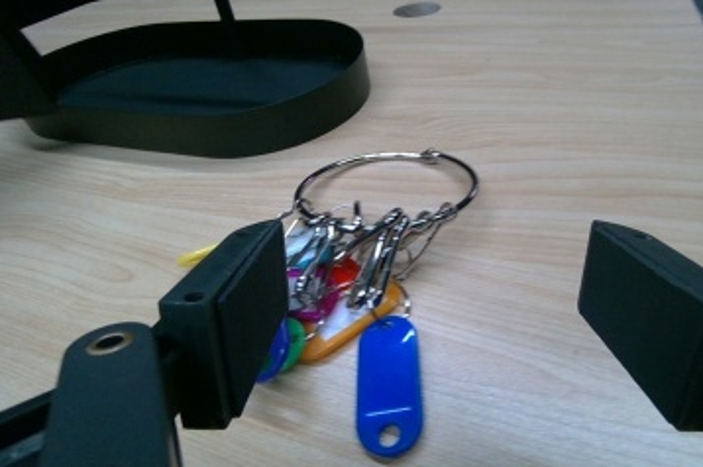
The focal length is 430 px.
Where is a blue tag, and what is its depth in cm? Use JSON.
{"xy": [389, 403], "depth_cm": 13.3}
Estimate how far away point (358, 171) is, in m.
0.236
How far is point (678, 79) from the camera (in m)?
0.272
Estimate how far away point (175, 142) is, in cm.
26.6
